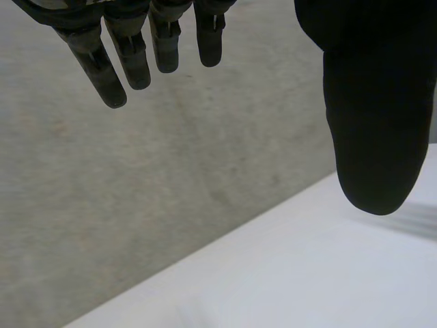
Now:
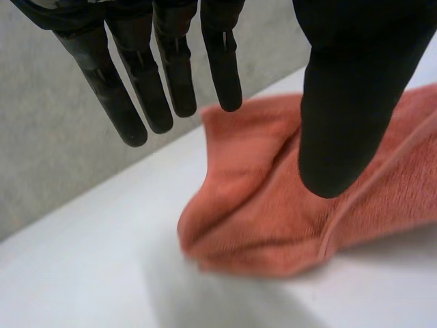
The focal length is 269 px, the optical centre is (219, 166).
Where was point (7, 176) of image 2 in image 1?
[32, 285]
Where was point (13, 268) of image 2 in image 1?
out of view
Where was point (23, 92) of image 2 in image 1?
[64, 204]
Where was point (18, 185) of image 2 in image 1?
[40, 294]
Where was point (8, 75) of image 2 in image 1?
[54, 189]
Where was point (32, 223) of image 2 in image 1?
out of view
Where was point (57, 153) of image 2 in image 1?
[84, 262]
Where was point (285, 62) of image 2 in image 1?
[310, 172]
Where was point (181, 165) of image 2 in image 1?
[206, 290]
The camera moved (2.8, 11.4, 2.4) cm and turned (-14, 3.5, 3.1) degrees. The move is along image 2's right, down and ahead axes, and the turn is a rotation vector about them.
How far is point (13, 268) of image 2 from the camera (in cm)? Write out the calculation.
In image 1: out of view, so can't triangulate
Estimated depth ≈ 44.2 cm
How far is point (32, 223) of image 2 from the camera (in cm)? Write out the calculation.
In image 1: out of view, so can't triangulate
Estimated depth ≈ 60.4 cm
